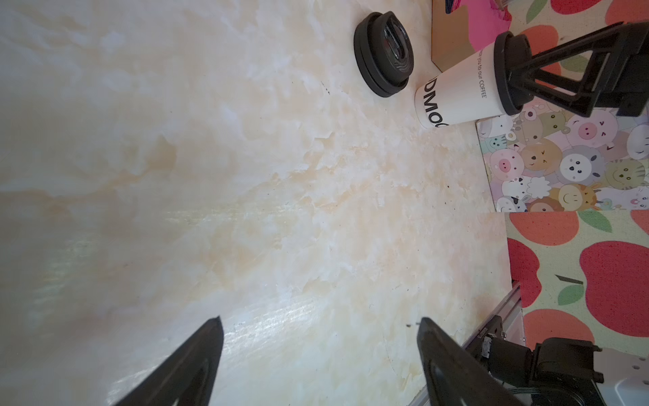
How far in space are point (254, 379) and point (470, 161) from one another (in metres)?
0.510

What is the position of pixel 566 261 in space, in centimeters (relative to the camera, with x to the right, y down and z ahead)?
(60.4, 14.4, 55.3)

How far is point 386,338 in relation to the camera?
0.262 meters

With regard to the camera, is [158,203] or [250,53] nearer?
[158,203]

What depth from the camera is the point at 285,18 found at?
20.8 centimetres

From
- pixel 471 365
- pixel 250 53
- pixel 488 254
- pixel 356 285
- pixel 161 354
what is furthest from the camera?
pixel 488 254

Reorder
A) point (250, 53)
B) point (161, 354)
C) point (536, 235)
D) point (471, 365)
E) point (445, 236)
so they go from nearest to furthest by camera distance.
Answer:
point (471, 365), point (161, 354), point (250, 53), point (445, 236), point (536, 235)

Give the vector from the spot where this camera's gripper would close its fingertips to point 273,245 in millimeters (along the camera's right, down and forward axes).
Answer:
(-36, -15, 90)

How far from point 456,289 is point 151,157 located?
0.447 metres

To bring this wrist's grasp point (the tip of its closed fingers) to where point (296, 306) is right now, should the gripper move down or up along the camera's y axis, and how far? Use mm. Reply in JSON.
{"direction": "down", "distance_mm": 35}

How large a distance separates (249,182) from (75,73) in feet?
0.350

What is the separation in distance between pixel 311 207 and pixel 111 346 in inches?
6.01

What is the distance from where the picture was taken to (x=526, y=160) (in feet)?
1.524

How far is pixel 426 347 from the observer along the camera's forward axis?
0.285ft

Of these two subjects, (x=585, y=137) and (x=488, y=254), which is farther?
(x=488, y=254)

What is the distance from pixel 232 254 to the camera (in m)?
0.164

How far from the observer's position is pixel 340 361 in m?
0.218

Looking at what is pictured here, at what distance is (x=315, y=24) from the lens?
0.231 m

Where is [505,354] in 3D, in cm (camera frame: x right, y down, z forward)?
(31.3, 24.4, 38.0)

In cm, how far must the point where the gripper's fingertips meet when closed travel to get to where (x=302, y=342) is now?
11.9

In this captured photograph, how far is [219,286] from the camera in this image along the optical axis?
0.157 meters

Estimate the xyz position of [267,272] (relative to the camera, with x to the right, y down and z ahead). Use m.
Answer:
(-0.041, 0.055, 0.179)

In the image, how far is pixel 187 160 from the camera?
15.1 cm

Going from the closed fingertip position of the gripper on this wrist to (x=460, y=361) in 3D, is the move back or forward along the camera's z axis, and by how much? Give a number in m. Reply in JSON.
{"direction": "back", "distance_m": 0.026}

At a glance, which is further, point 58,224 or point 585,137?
point 585,137

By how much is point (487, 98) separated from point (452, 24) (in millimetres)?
183

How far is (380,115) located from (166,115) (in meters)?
0.231
